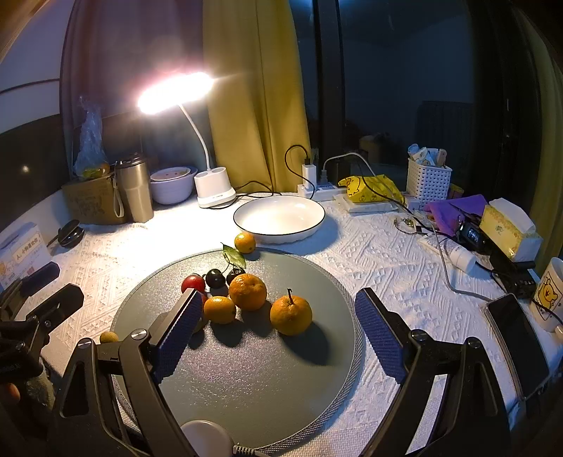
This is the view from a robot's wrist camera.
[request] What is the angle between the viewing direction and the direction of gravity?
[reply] 61 deg
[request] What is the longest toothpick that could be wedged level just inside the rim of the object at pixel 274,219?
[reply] 17.1 centimeters
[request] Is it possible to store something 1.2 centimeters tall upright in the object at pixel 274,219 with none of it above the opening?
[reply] yes
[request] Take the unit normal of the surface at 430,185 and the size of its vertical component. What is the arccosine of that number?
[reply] 90 deg
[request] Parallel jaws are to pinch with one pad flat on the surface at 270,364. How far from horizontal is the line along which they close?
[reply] 89 deg
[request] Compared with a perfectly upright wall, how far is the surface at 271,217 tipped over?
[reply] 86 deg
